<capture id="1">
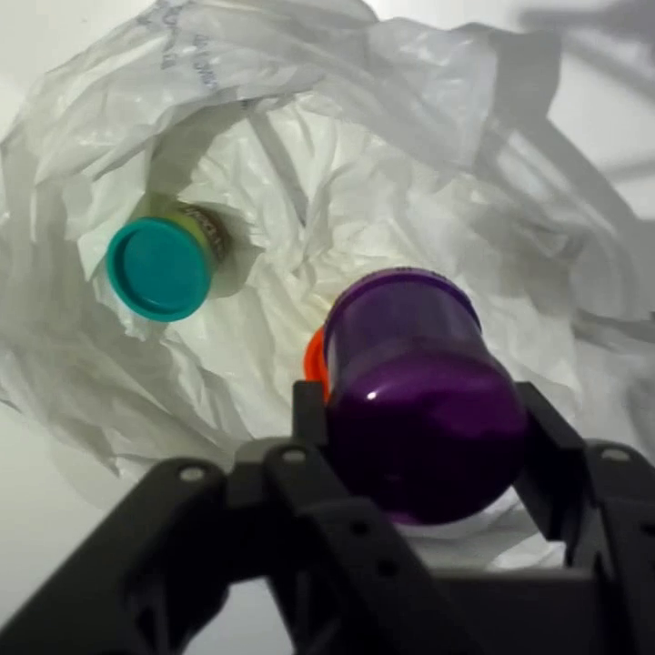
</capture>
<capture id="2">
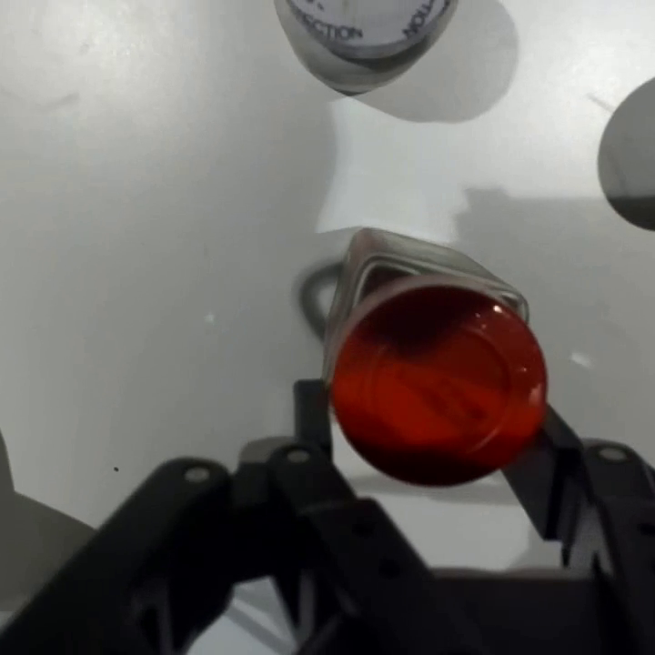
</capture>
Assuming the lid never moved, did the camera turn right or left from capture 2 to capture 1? Right
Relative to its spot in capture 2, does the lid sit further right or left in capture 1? Left
